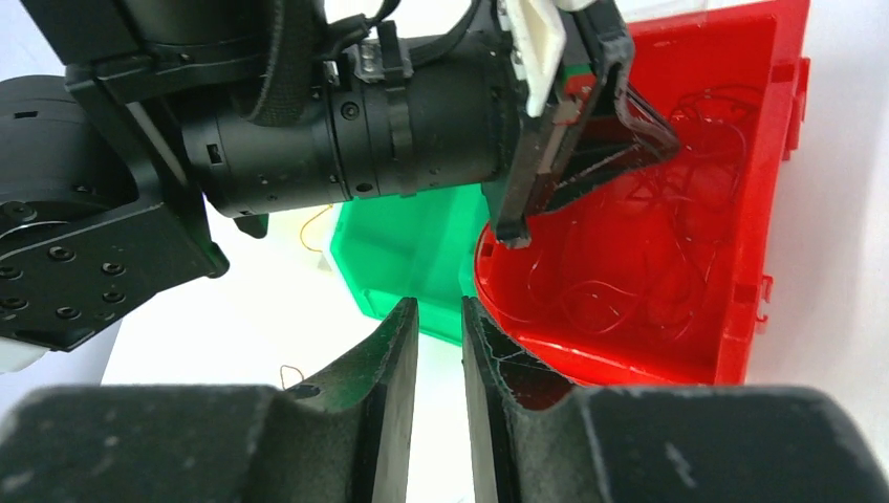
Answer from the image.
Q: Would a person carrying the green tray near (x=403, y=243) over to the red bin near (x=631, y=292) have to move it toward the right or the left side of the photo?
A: right
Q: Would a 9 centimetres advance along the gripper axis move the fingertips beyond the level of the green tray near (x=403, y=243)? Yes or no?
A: no
